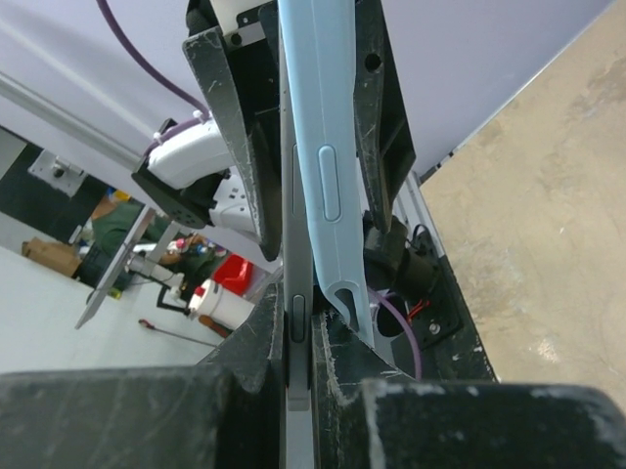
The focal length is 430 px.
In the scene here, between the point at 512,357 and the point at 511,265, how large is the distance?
0.118m

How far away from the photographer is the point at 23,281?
105.01 inches

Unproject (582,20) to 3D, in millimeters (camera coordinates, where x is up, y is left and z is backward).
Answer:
(330, -413, -657)

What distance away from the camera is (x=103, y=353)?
8.918 ft

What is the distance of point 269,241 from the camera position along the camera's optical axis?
203mm

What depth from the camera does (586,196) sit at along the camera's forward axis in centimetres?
48.6

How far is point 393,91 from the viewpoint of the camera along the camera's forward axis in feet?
0.749

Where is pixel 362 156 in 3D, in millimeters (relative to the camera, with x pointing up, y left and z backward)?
(36, -23, -196)

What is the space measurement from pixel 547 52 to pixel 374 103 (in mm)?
643

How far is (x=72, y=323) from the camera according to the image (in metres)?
2.706

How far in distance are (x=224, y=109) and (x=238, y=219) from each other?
356 millimetres

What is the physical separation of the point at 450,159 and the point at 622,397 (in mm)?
477

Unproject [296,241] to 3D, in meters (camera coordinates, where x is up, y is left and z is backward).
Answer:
(-0.002, 0.004, -0.109)

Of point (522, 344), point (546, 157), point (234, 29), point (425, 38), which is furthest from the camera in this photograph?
point (425, 38)

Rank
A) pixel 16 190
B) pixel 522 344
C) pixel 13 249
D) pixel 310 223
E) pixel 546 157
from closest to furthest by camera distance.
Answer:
pixel 310 223 < pixel 522 344 < pixel 546 157 < pixel 16 190 < pixel 13 249

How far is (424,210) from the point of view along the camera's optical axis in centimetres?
72.9

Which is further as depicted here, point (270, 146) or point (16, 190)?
point (16, 190)

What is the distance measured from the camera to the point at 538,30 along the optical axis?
2.198 ft

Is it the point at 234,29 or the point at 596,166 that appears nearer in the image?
the point at 234,29

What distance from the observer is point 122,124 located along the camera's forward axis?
2.946ft

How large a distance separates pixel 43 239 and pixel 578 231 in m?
3.186

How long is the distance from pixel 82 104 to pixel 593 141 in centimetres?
91.1

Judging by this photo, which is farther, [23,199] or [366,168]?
[23,199]
